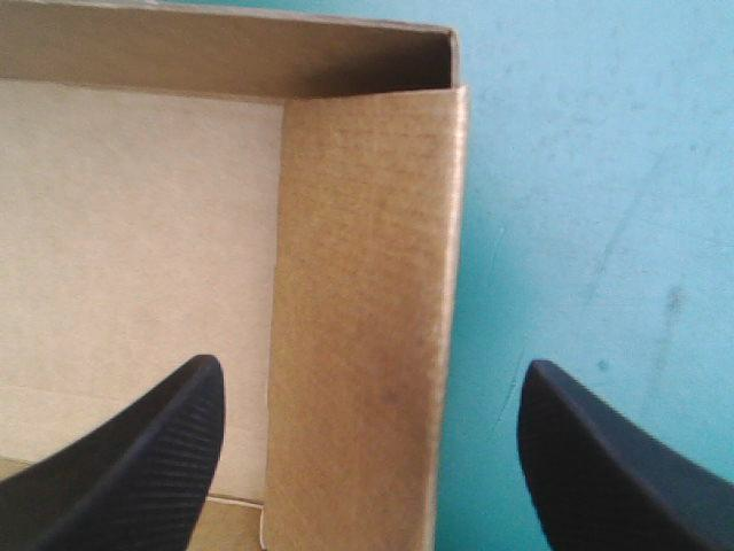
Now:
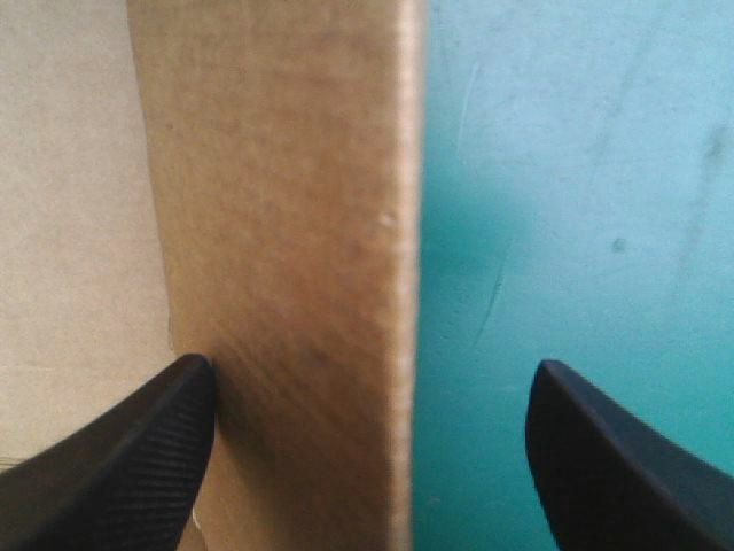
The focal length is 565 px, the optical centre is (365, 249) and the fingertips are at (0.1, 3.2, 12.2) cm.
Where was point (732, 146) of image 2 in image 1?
[687, 302]
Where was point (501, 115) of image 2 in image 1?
[518, 263]
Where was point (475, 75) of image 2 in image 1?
[501, 235]
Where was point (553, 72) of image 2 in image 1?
[556, 238]
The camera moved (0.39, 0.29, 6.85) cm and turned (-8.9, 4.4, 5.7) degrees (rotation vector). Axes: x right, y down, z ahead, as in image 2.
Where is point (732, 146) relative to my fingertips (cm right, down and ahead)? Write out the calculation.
Match in image 1: (687, 302)
Lens distortion: small
Corrected for the turn = (687, 302) rotated by (8.9, -4.4, -5.7) degrees = (632, 185)
Shift in x = 632 − 732 = -100 px
Pixels from centre = 632 − 365 = 267 px
Depth = (focal length × move right − pixels from centre × move ahead) ÷ shift = (565 × 0.39 − 267 × 6.85) ÷ (-100) = (220.35 − 1828.95) ÷ (-100) = -1608.6 ÷ (-100) = 16.1 cm
Right of the camera ≈ 10.3 cm
Down from the camera ≈ -2.9 cm
From the fingertips = (right, down, depth) − fingertips = (10.3, -2.9, 16.1) − (0.1, 3.2, 12.2) = (10.2, -6.1, 3.9) cm
Is that point where the fingertips would close? no
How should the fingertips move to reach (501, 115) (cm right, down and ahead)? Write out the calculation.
Match in image 1: (518, 263)
Lens distortion: small
Corrected for the turn = (518, 263) rotated by (8.9, -4.4, -5.7) degrees = (470, 162)
Shift in y = 162 − 115 = 47 px
Pixels from centre = 162 − 249 = -87 px
Depth = (focal length × move down − pixels from centre × move ahead) ÷ shift = (565 × 0.29 − (-87) × 6.85) ÷ 47 = (163.85 − (-595.95)) ÷ 47 = 759.8 ÷ 47 = 16.2 cm
Right of the camera = (x − centre x) × depth ÷ focal length = (501 − 365) × 16.2 ÷ 565 = 3.9 cm
Down from the camera = (y − centre y) × depth ÷ focal length = (115 − 249) × 16.2 ÷ 565 = -3.8 cm
From the fingertips = (right, down, depth) − fingertips = (3.9, -3.8, 16.2) − (0.1, 3.2, 12.2) = (3.8, -7.0, 4.0) cm
Is that point where the fingertips would close? no
